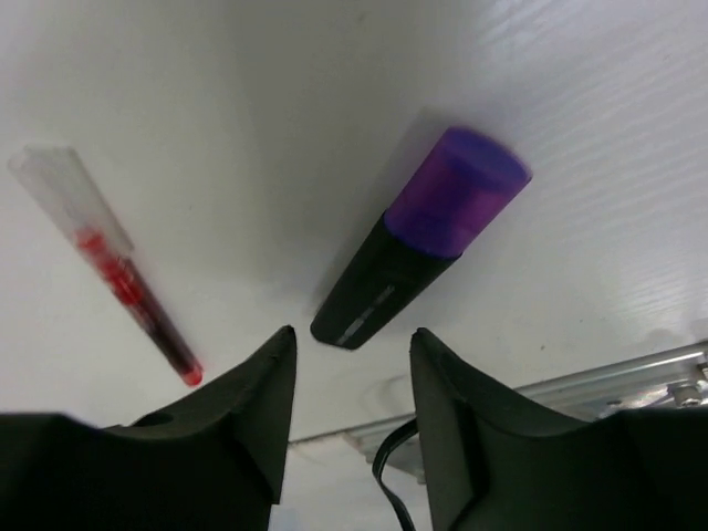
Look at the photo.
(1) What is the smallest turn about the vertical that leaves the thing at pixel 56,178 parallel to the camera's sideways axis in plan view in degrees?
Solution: 88°.
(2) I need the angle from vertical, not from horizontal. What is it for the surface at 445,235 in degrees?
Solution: 88°.
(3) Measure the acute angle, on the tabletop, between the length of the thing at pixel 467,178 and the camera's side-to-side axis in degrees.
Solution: 63°.
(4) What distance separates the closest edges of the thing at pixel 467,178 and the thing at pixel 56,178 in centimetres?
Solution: 6.1cm.
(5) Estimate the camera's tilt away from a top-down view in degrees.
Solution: 50°.
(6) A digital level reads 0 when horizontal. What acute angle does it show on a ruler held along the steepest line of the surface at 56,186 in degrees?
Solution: 1°.
